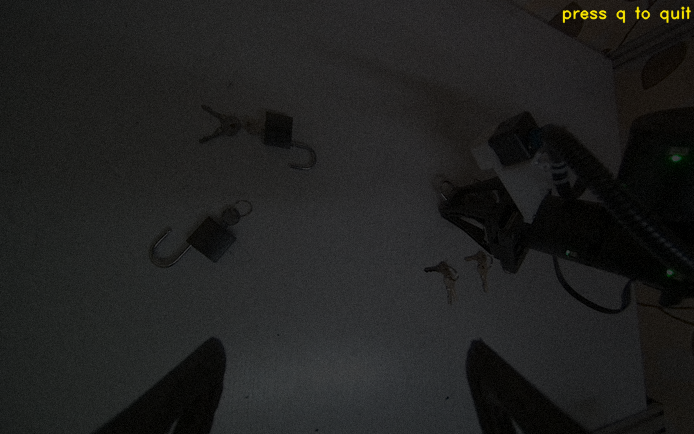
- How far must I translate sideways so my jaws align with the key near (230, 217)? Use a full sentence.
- With respect to the gripper tips, the lateral displacement of the key near (230, 217) is 4.5 in to the left.
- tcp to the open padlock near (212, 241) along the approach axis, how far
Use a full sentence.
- For the fingertips to be even with the open padlock near (212, 241), the arm must advance 5.2 in.
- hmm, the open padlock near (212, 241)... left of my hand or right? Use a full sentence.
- To line up with the open padlock near (212, 241), the gripper must shift left.
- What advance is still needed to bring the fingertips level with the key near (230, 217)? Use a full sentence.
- The fingertips would draw level with the key near (230, 217) after a forward move of 6.1 in.
